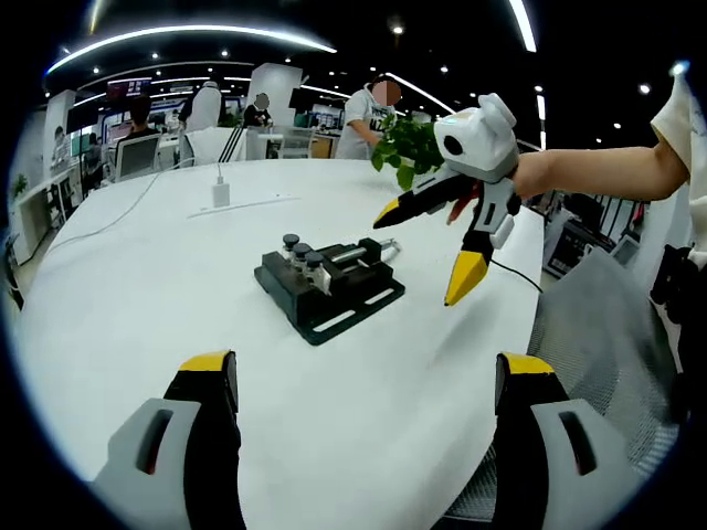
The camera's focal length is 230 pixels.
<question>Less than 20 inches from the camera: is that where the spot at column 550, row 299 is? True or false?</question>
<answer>True.</answer>
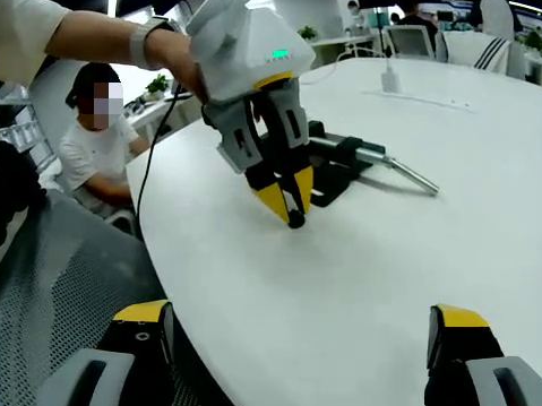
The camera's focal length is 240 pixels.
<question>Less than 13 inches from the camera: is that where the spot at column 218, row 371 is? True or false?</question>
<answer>True.</answer>
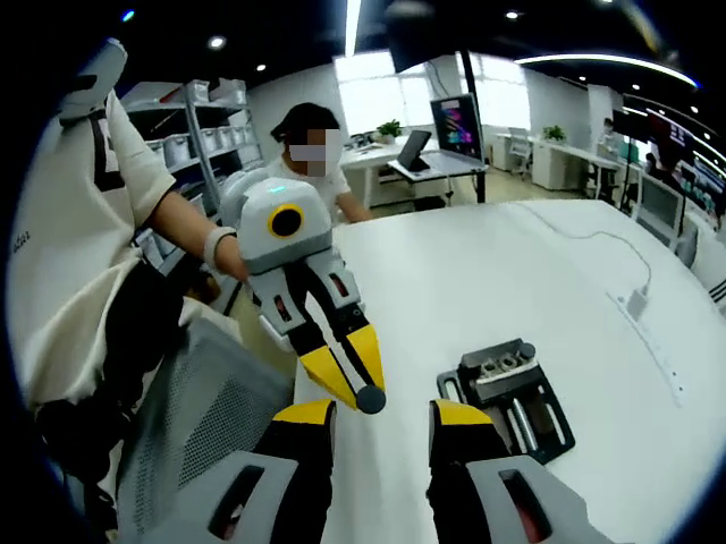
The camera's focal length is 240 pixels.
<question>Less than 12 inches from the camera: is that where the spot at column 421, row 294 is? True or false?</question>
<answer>False.</answer>
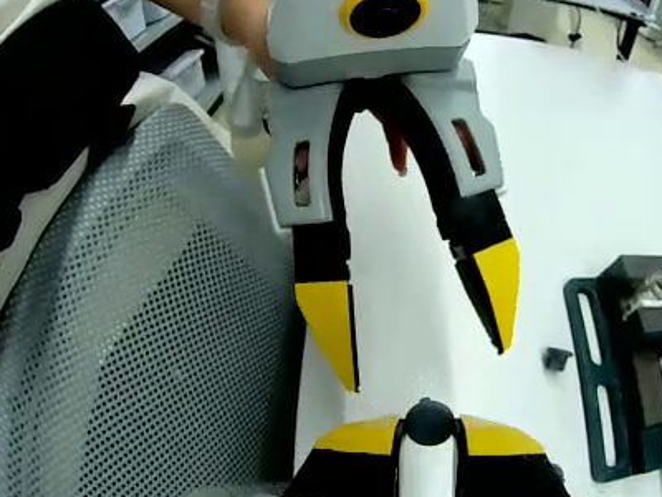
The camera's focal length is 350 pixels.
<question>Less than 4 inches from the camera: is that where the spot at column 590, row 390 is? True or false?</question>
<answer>False.</answer>
